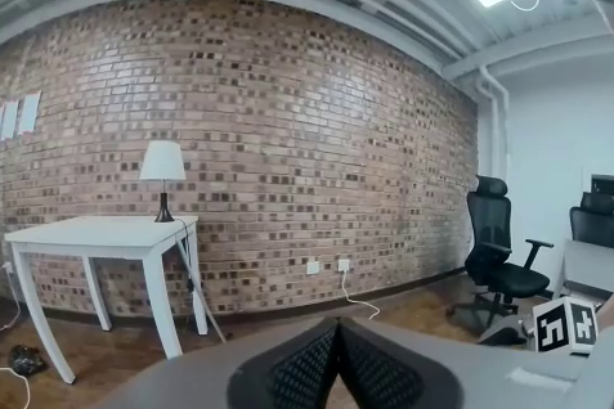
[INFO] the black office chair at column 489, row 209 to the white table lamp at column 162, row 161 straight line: 2.12 meters
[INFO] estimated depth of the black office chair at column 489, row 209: 1.33 meters
